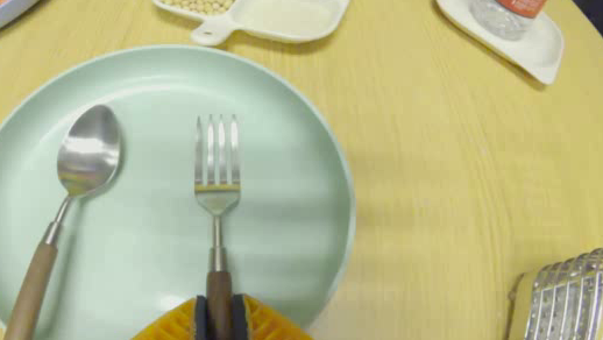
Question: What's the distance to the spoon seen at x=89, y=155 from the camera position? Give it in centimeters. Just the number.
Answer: 18.3

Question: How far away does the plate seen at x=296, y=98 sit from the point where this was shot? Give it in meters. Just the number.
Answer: 0.208

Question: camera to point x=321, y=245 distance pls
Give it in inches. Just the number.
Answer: 7.1

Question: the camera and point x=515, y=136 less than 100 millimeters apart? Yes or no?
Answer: no

